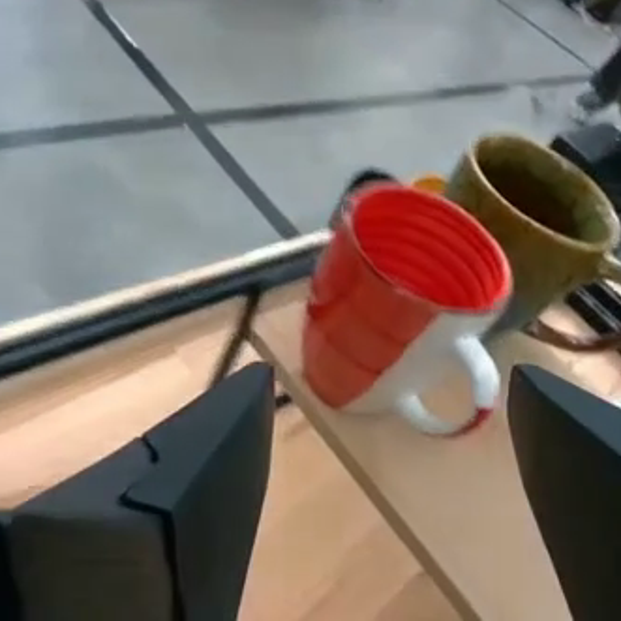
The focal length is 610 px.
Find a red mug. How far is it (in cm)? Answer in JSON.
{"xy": [402, 302], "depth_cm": 25.5}
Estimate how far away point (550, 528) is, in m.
0.09
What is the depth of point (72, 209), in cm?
171.3
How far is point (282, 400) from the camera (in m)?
0.50
